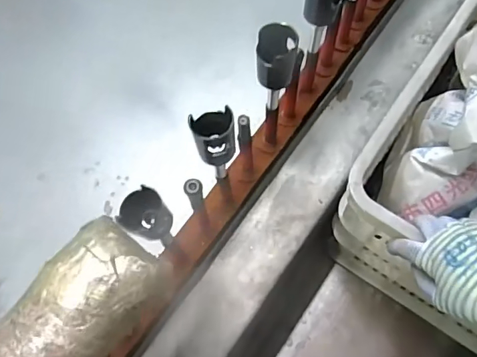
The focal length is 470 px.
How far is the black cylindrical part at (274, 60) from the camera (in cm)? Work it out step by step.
Edge pixels: (281, 23), (270, 90)
Physical span ≈ 7.4 cm
Apparent span = sqrt((281 - 270)^2 + (90 - 23)^2) = 68 px
Depth = focal length * physical span / apparent span = 470 * 7.4 / 68 = 51.1 cm
